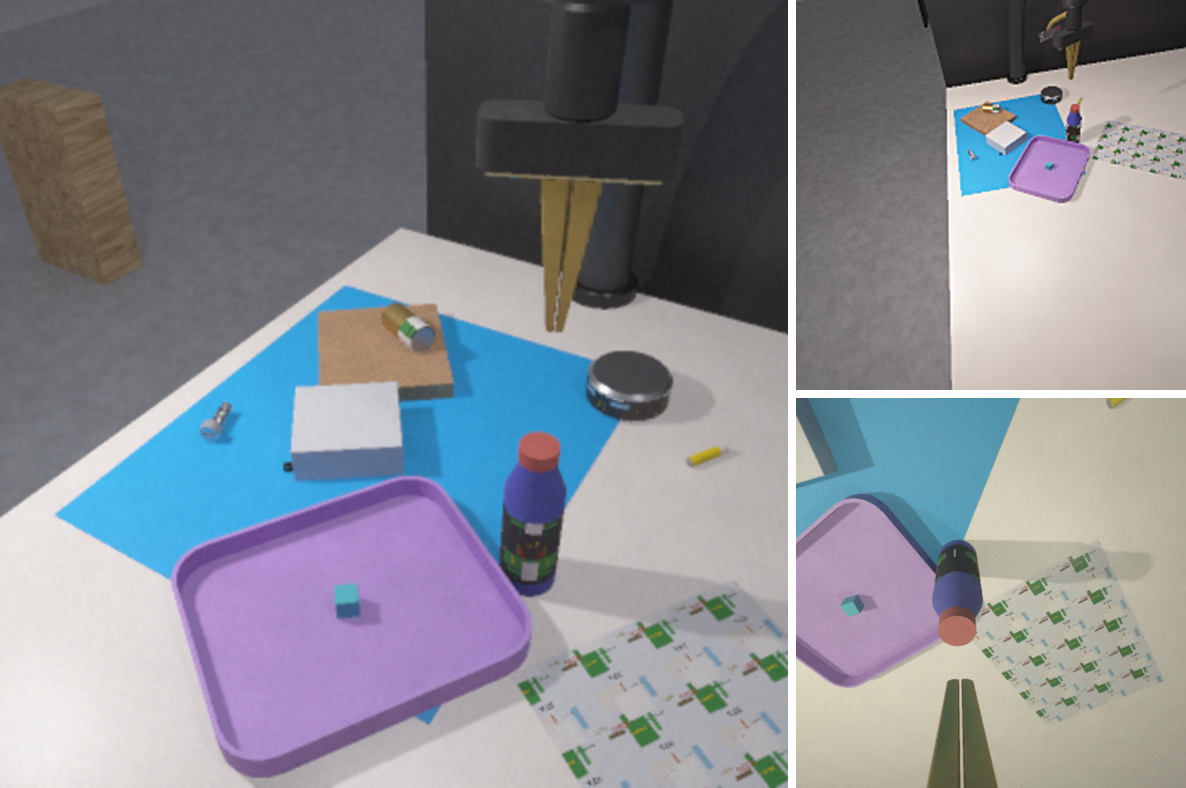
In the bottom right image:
how much left or right till im lined up with the bottle @ [957, 593]
In cm, please.
Probably 0.1cm left.
Can you confirm the sheet of paper @ [1068, 638] lies to the right of the end effector?
Yes.
How far past the fingertips, in the pointing direction, is the cube @ [852, 605]? In cm, please.
Around 20.6cm forward.
Measured only along the gripper's pointing direction, how far away from the fingertips is the tray @ [837, 575]? In cm, please.
Something like 22.4cm.
